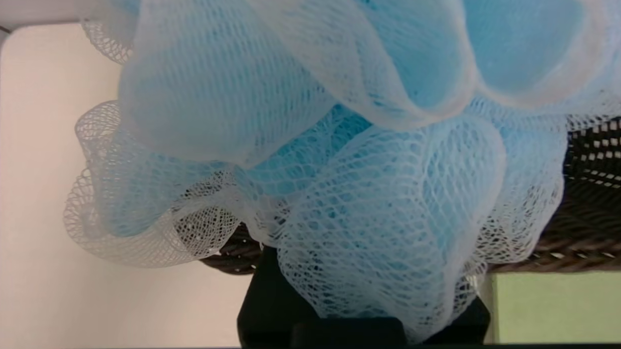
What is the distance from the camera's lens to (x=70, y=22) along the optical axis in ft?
1.007

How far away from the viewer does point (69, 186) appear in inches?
11.72

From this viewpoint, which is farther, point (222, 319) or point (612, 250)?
point (222, 319)

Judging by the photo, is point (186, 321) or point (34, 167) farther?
point (34, 167)

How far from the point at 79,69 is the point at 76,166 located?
9.2cm

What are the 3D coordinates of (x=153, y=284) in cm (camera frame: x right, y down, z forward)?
(-13.7, 9.6, 28.3)

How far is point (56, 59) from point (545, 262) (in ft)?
1.370

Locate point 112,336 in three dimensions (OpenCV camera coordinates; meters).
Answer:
(-0.174, 0.143, 0.284)

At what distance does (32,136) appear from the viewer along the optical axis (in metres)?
0.305

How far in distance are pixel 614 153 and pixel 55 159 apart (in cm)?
44.7

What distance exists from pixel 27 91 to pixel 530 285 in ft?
1.558

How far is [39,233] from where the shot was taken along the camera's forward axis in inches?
11.73

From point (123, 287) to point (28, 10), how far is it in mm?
257

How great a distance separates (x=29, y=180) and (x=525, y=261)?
39.8cm

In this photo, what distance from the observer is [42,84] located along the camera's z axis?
30.8 centimetres

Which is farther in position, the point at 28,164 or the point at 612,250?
the point at 28,164

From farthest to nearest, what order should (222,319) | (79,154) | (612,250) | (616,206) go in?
(79,154)
(222,319)
(616,206)
(612,250)

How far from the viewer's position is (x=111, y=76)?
300 mm

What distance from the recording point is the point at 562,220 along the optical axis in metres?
0.180

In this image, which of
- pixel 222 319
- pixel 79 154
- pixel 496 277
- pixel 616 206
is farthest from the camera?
pixel 79 154

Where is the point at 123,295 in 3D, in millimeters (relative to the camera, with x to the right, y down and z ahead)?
(-164, 106, 285)

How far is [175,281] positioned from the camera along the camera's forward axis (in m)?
0.281

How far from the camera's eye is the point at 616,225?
0.551 ft
